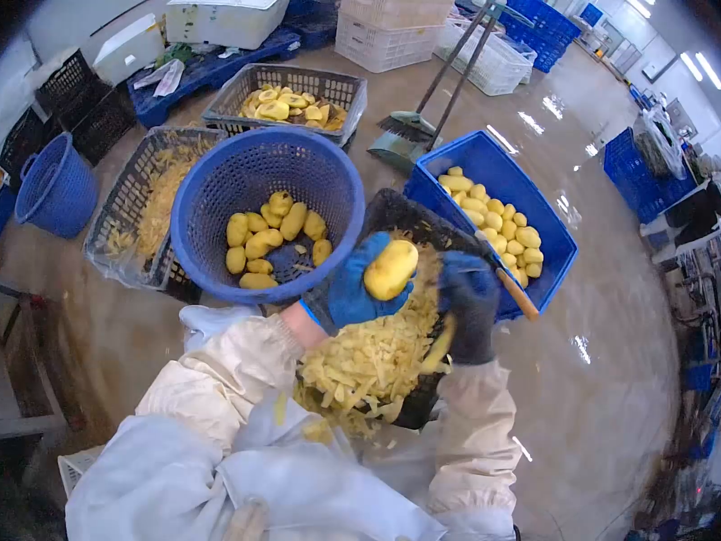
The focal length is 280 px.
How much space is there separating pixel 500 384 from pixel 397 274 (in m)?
0.209

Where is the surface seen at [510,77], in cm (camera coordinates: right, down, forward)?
(98.2, -128.8, 129.7)

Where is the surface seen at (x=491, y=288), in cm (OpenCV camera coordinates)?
(17.2, 2.2, 33.6)

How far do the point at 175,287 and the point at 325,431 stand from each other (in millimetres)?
580

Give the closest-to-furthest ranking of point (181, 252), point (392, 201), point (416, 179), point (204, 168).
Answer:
1. point (181, 252)
2. point (204, 168)
3. point (392, 201)
4. point (416, 179)

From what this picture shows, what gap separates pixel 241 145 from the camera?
632 millimetres

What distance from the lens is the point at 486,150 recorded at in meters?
0.931

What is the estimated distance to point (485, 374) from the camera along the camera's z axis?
0.324 meters

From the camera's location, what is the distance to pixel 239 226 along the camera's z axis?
82.5 centimetres

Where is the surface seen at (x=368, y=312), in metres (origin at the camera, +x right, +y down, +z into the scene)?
(0.011, 0.058, 0.388)

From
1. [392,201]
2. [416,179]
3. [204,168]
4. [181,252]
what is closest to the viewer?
[181,252]

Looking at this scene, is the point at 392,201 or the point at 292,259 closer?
the point at 392,201

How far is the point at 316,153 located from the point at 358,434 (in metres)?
0.831

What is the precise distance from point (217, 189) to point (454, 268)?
667 mm

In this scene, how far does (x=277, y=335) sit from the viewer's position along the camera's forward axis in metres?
0.321

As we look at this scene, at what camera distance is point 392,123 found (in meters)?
1.011

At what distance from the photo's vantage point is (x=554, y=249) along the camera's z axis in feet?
2.910

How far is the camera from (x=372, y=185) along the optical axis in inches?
40.31

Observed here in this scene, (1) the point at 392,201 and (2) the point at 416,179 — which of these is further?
(2) the point at 416,179

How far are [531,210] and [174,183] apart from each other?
1.375m

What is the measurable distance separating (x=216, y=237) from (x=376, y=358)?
57.8 centimetres

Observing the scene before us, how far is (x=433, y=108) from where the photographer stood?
156.3 cm
